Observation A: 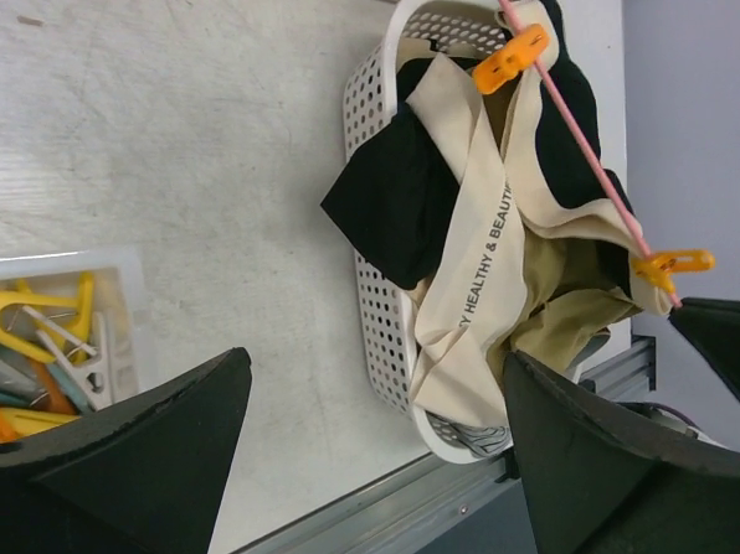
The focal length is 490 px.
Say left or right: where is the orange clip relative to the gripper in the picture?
right
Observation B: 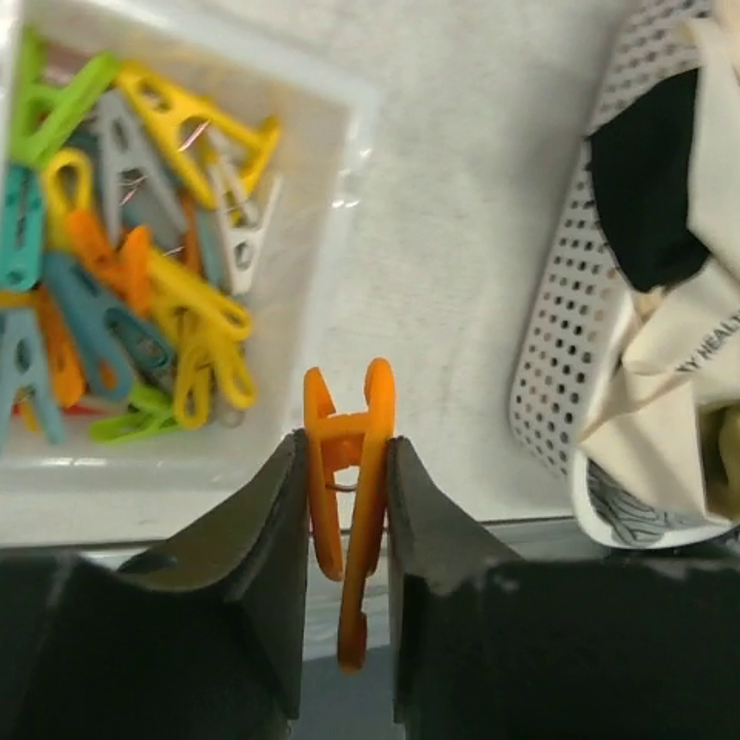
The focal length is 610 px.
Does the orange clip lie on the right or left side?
left
